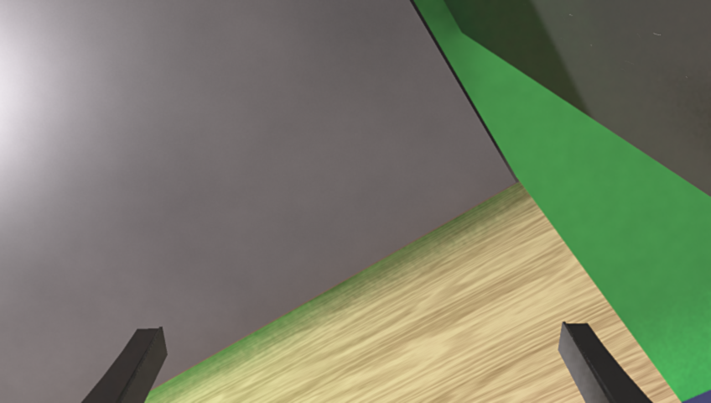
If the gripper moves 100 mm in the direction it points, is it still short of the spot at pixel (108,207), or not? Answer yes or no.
yes

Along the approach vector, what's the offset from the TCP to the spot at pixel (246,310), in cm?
approximately 21.1 cm

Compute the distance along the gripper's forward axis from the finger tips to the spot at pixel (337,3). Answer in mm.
approximately 211 mm

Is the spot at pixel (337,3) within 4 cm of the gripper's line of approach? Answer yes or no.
no

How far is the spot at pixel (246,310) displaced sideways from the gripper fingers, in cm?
7.8 cm left

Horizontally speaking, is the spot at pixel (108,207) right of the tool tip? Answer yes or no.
no

